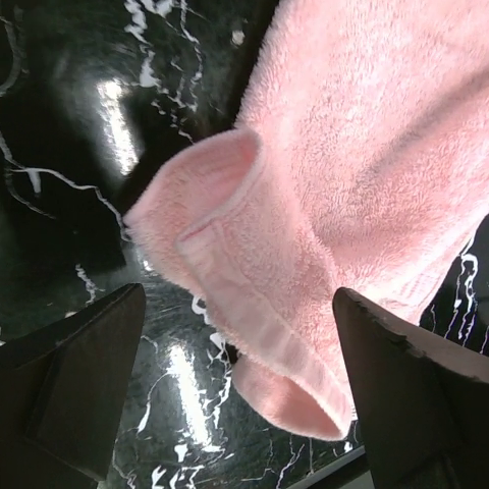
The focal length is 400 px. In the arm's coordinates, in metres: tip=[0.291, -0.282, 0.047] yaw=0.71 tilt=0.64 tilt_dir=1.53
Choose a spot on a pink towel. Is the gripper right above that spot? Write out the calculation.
Pink towel: at (395, 116)
Where the gripper would land: (238, 299)
Error right in the picture ≈ 0.092 m
Error up in the picture ≈ 0.061 m
Picture right, in the arm's axes = (cos(yaw), sin(yaw)) = (cos(0.71), sin(0.71)) = (0.758, 0.652)
Picture up, in the arm's axes = (-sin(yaw), cos(yaw)) = (-0.652, 0.758)
Move = error right · picture right + error up · picture up = 0.092 · (0.758, 0.652) + 0.061 · (-0.652, 0.758) = (0.030, 0.106) m
Goal = tip + move = (0.291, -0.282) + (0.030, 0.106) = (0.321, -0.176) m
Length of the move = √(0.030² + 0.106²) = 0.110 m
Lined up (within 0.02 m)? 0.110 ≥ 0.02, so no
